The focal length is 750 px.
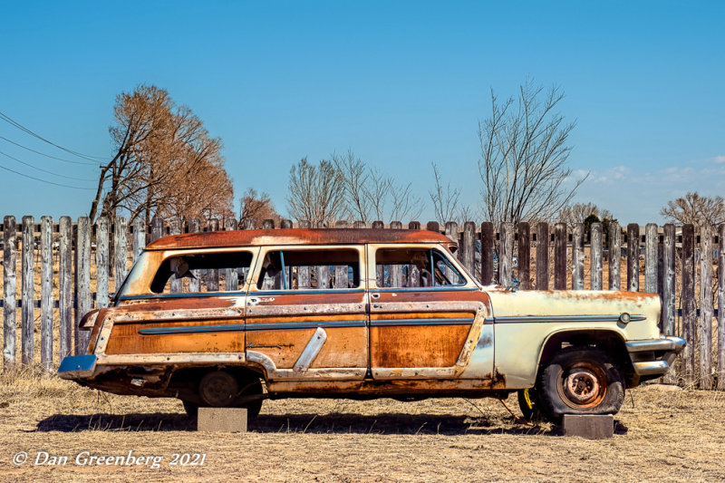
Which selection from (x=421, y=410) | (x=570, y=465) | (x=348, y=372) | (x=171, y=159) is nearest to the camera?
(x=570, y=465)

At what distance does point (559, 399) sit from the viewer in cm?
664

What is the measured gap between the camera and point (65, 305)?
31.8 feet

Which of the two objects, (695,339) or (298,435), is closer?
(298,435)

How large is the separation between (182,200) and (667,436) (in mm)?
33691

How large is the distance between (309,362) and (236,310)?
780 millimetres

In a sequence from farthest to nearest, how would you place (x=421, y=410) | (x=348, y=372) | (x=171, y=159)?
(x=171, y=159) → (x=421, y=410) → (x=348, y=372)

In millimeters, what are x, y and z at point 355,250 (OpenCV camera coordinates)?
(-61, 82, 6797)

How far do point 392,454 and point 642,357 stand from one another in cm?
248

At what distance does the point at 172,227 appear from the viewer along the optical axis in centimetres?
980

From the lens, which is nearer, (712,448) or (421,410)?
(712,448)

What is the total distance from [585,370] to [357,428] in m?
2.19

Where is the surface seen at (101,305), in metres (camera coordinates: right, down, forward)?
(-3.35, 0.82, 9.64)

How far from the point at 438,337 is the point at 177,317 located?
227 cm

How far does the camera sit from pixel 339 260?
7230 mm

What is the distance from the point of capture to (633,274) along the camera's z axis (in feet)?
31.0

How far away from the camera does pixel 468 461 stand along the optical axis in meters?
5.60

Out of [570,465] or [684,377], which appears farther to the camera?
[684,377]

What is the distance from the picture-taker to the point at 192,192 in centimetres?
3925

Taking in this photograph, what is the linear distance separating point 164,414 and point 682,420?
529cm

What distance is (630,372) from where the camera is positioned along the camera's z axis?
6801 mm

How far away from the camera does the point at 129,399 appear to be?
8781 mm

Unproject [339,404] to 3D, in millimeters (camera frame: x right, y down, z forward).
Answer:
(-263, 1854, 8562)
